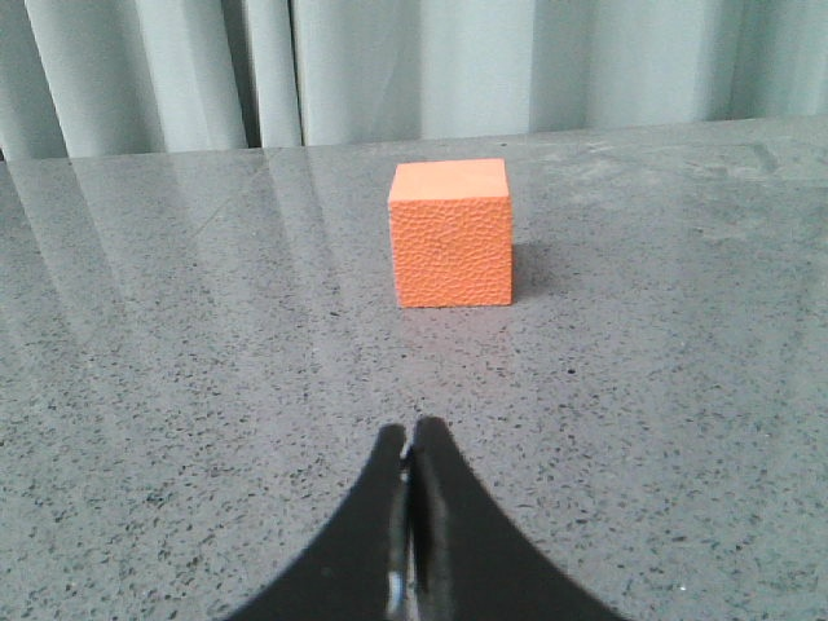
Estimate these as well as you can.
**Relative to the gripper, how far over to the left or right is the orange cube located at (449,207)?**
right 1.4 cm

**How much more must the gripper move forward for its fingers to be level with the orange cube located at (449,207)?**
20.0 cm

